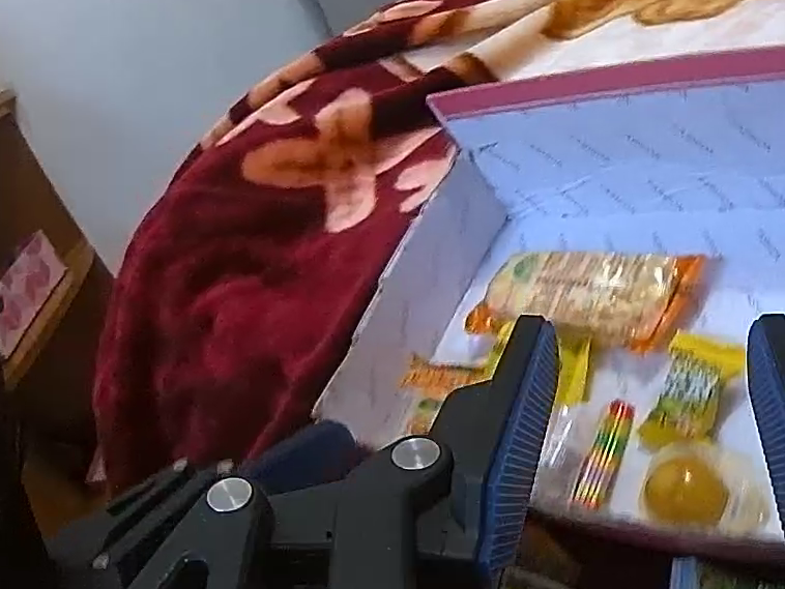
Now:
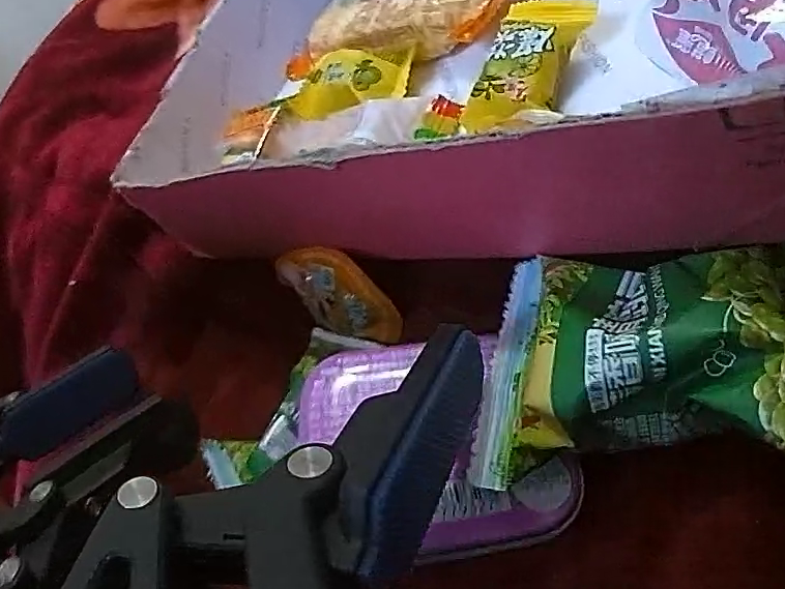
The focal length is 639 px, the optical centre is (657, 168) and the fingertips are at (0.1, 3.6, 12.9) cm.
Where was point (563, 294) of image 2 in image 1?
out of view
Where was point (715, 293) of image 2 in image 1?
out of view
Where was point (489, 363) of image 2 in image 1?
out of view
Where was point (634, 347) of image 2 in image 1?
out of view
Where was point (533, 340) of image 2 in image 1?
out of view
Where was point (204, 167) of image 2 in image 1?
[392, 409]
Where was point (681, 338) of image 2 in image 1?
out of view
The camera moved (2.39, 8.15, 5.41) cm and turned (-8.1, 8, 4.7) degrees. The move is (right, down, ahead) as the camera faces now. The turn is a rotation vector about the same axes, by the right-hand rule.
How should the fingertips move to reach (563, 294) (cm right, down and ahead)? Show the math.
Match in image 1: out of view, so can't triangulate
Estimated depth: about 12.9 cm
Right of the camera = (x - centre x) * depth / focal length = (563 - 657) * 12.9 / 639 = -1.9 cm
Down from the camera = (y - centre y) * depth / focal length = (294 - 168) * 12.9 / 639 = 2.5 cm
Offset = (right, down, depth) - fingertips = (-1.9, 2.5, 12.9) - (0.1, 3.6, 12.9) = (-2.0, -1.1, 0.0) cm
Between the fingers? maybe
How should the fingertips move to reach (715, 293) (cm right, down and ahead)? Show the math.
Match in image 1: out of view, so can't triangulate
Estimated depth: about 11.9 cm
Right of the camera = (x - centre x) * depth / focal length = (715 - 657) * 11.9 / 639 = 1.1 cm
Down from the camera = (y - centre y) * depth / focal length = (293 - 168) * 11.9 / 639 = 2.3 cm
Offset = (right, down, depth) - fingertips = (1.1, 2.3, 11.9) - (0.1, 3.6, 12.9) = (1.0, -1.3, -1.0) cm
Between the fingers? maybe
